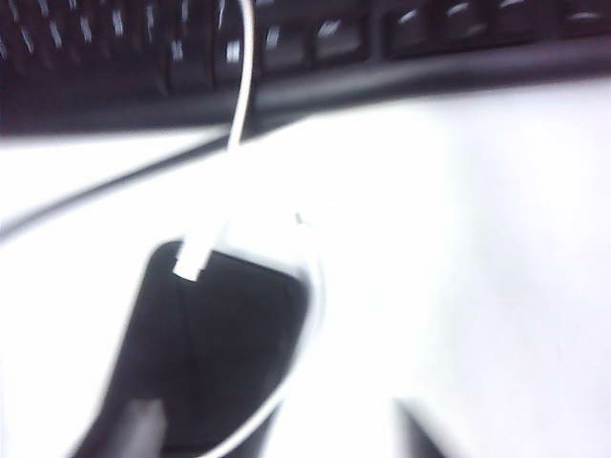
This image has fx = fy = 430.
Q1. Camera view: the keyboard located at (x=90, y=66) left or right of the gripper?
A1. Left

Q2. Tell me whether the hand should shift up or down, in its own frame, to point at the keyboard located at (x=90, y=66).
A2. Up

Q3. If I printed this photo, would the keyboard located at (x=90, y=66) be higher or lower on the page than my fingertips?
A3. Higher

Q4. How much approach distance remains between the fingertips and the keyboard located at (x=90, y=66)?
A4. 6.9 inches

